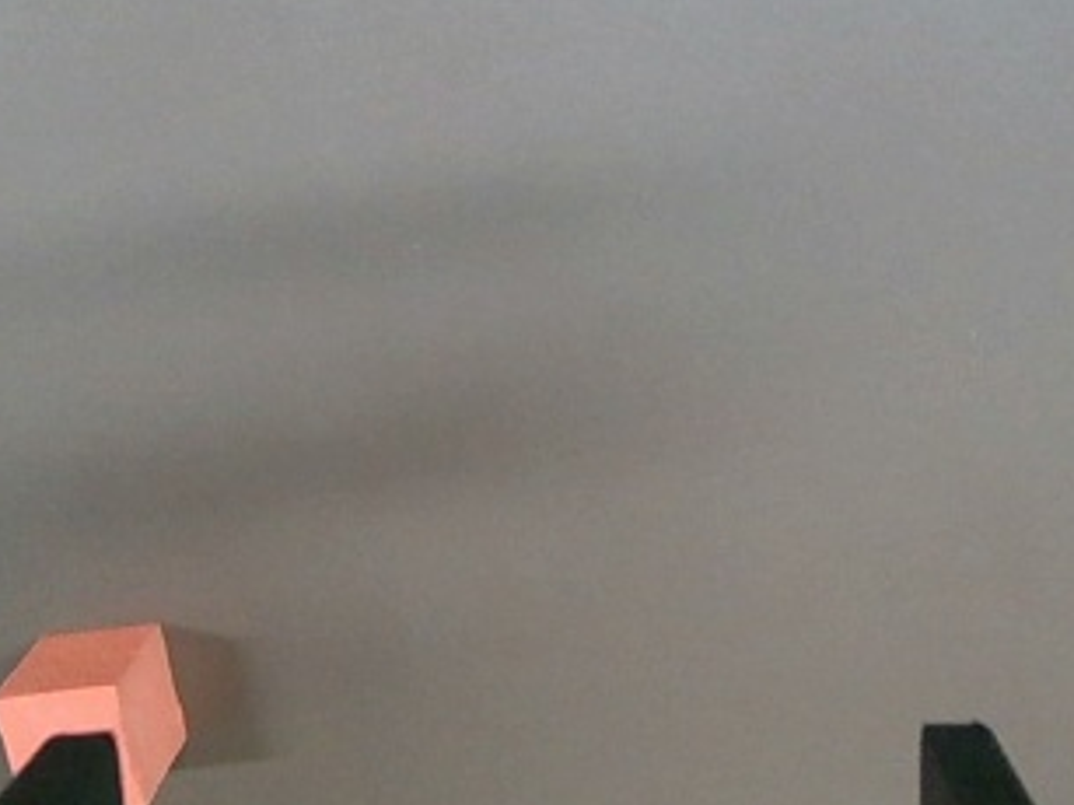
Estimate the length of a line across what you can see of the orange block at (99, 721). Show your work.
True span ≈ 8.2 cm
Opposite edges: (0, 733), (184, 712)
Span in the image = √((184 - 0)² + (733 - 712)²) = 185 px
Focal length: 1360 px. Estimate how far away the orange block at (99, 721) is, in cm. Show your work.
Distance = focal length × true span / span in the image = 1360 × 8.2 / 185 = 60.3 cm
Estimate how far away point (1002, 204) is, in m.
0.60
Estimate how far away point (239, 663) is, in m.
0.66
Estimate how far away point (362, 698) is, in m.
0.66
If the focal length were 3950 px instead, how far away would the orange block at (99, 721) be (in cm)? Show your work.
Distance = focal length × true span / span in the image = 3950 × 8.2 / 185 = 175.1 cm
